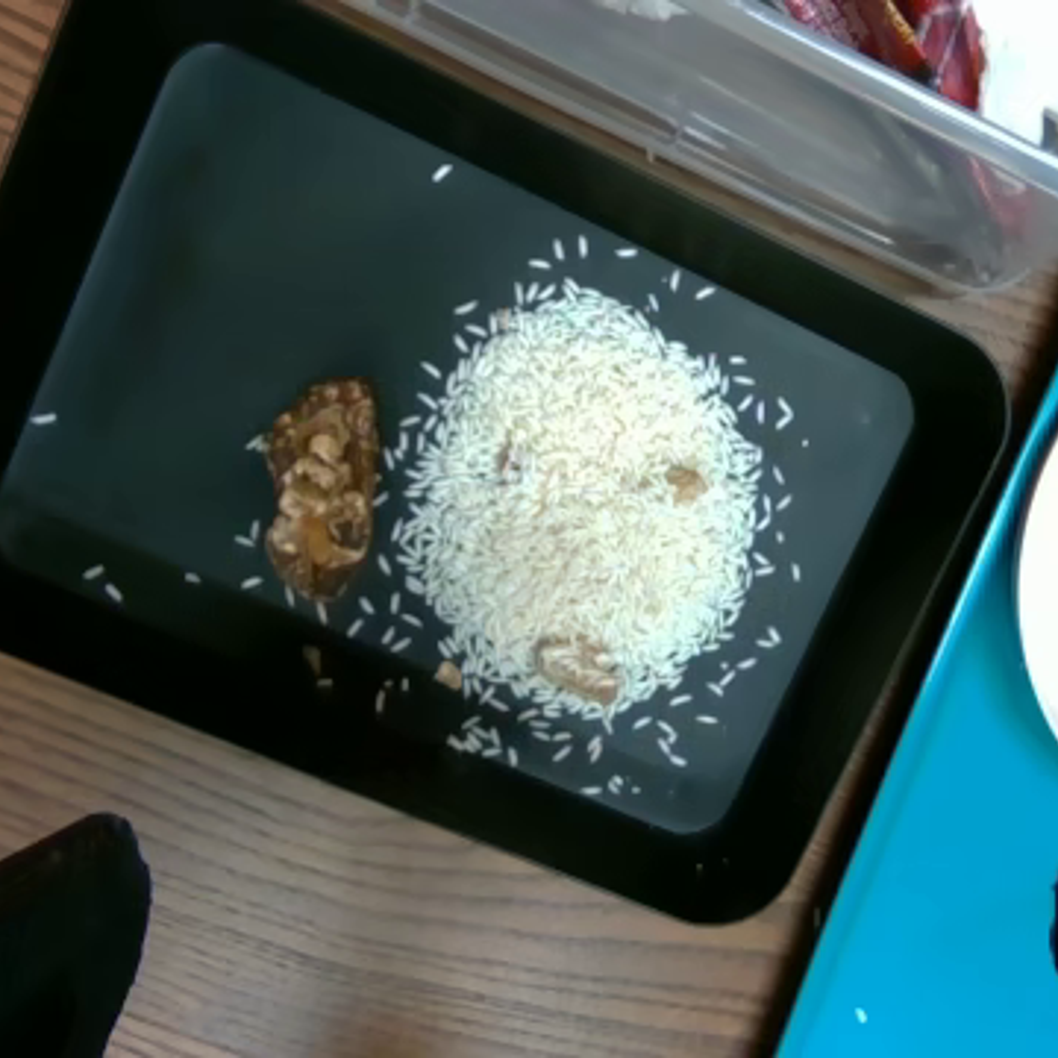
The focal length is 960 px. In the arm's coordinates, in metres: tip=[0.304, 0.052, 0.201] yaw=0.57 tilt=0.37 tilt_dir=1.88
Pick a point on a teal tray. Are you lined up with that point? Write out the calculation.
Teal tray: at (933, 983)
Going straight down, the gripper lands at: (536, 575)
Gap right in the image ≈ 0.137 m
Gap up in the image ≈ -0.145 m
Image right, in the arm's axes = (cos(yaw), sin(yaw)) = (cos(0.57), sin(0.57)) = (0.842, 0.540)
Image up, in the arm's axes = (-sin(yaw), cos(yaw)) = (-0.540, 0.842)
Move = gap right × image right + gap up × image up = 0.137 × (0.842, 0.540) + (-0.145) × (-0.540, 0.842) = (0.194, -0.048) m
Goal = tip + move = (0.304, 0.052) + (0.194, -0.048) = (0.498, 0.004) m
Length of the move = √(0.194² + (-0.048)²) = 0.200 m
Lined up (within 0.02 m)? 0.200 ≥ 0.02, so no
